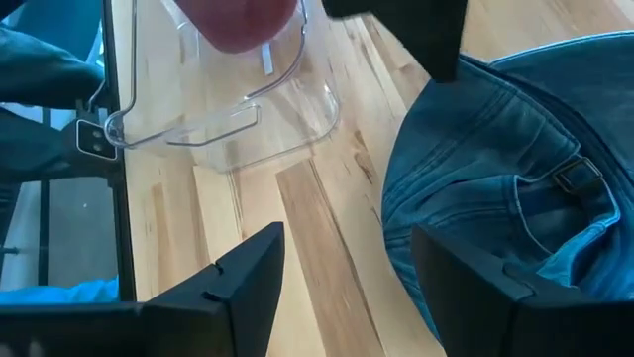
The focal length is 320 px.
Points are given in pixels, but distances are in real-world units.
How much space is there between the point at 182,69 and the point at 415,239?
383mm

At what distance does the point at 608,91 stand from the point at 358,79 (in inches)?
7.18

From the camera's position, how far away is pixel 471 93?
0.727 feet

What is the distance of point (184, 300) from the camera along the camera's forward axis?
0.057 m

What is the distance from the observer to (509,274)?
0.068 metres

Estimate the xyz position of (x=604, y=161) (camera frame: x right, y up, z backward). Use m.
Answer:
(0.179, 0.011, -0.201)

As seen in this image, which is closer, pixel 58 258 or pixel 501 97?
pixel 501 97

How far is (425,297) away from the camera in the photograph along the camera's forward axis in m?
0.095

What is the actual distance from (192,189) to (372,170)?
0.190 meters

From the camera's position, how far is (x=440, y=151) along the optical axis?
0.231 m

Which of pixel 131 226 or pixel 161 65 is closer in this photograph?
pixel 131 226

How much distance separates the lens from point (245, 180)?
0.313 metres

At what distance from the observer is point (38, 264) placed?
1612 mm

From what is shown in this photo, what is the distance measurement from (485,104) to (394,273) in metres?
0.137

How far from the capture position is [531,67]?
21.3 centimetres

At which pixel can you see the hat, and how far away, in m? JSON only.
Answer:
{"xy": [495, 169], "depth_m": 0.218}

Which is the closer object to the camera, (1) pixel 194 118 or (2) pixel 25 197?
(1) pixel 194 118

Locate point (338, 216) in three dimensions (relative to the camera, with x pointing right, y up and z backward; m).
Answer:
(0.013, -0.032, -0.270)
